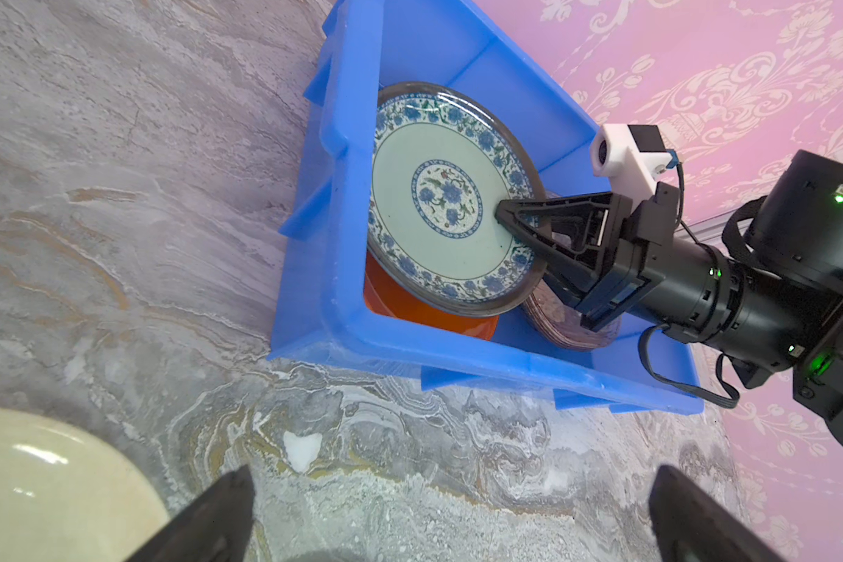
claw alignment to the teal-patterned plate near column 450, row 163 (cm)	left: 0.1 and up: 1.3
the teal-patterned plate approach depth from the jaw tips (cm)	21.7
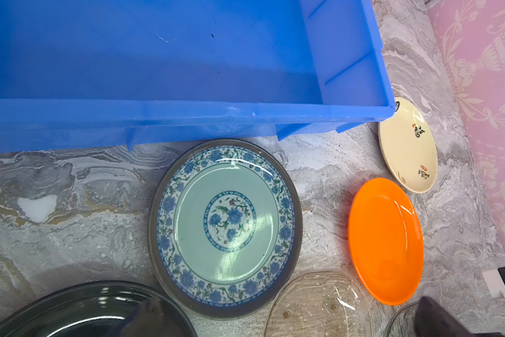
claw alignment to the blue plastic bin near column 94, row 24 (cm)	left: 16.6 and up: 7.1
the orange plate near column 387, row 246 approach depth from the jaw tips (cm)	23.0
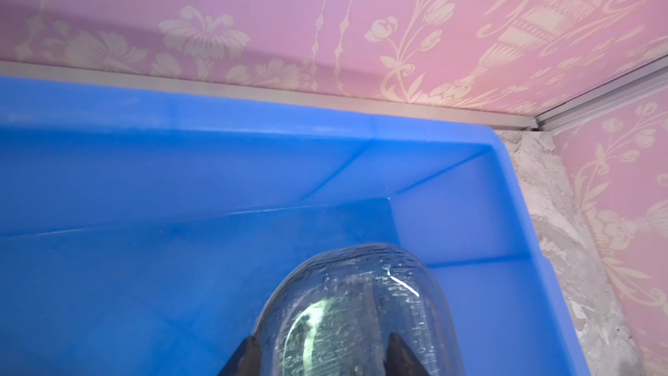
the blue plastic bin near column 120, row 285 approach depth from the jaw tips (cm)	3.6
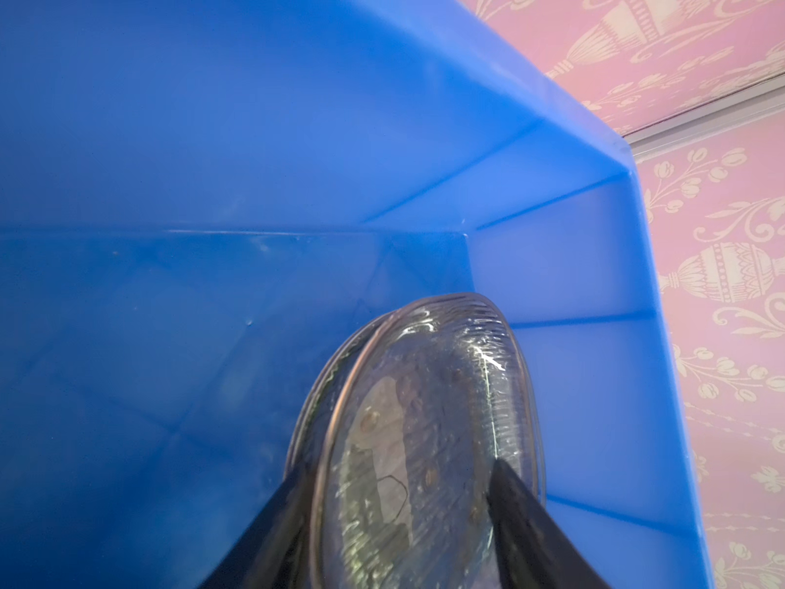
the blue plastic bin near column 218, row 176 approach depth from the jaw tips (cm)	2.0
